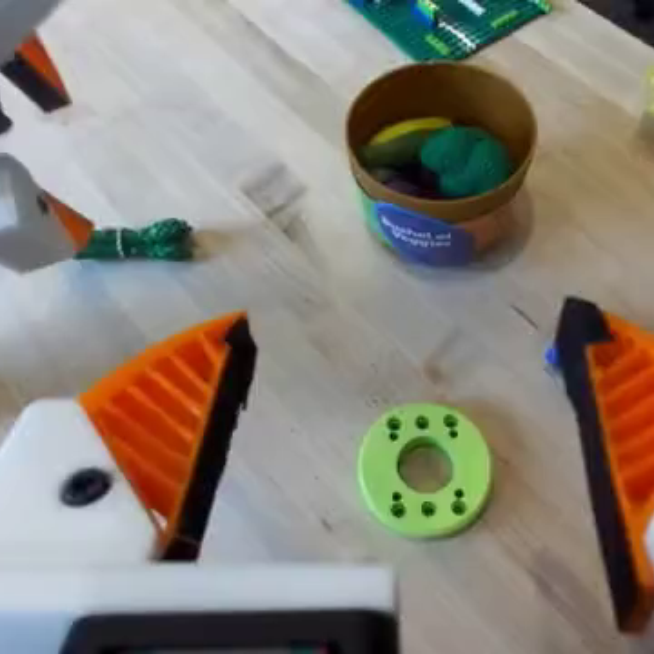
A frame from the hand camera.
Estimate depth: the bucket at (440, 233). About 47.8 cm from the camera.
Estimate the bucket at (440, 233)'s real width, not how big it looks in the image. Roughly 13.5 cm.
